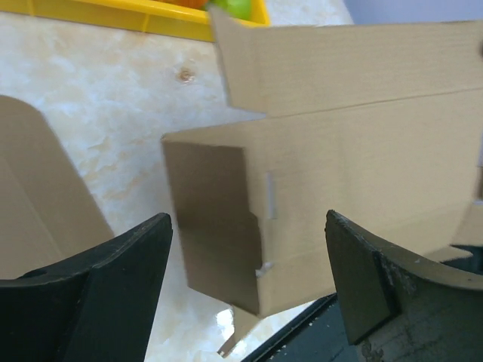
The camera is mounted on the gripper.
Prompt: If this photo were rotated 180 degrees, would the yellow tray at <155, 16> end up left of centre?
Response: No.

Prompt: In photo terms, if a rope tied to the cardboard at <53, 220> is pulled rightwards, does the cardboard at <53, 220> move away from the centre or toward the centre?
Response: Toward the centre.

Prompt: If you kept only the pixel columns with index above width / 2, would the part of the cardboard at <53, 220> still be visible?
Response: No.

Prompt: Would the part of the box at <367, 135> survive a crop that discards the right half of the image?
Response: No.

